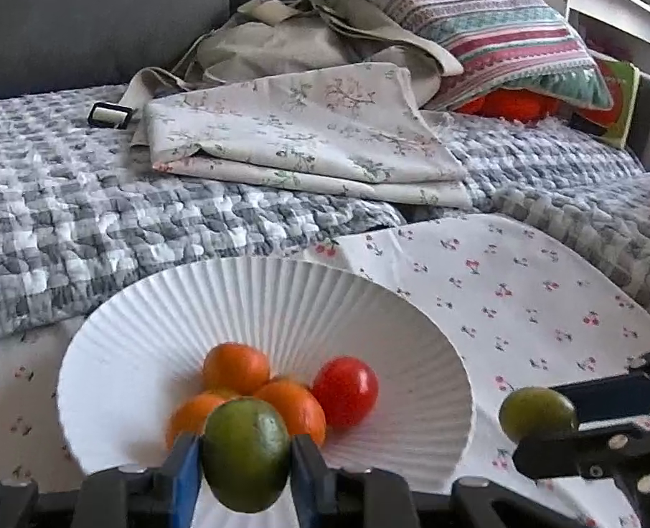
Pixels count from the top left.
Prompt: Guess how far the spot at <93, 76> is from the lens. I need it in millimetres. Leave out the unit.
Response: 711

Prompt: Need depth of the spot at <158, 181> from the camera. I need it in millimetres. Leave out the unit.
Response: 409

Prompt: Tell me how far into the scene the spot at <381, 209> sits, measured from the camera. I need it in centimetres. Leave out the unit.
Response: 44.8

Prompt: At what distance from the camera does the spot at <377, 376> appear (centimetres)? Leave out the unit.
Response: 29.9

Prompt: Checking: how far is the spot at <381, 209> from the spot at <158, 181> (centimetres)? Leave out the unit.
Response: 18.5

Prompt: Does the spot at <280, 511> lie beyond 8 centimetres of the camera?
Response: Yes.

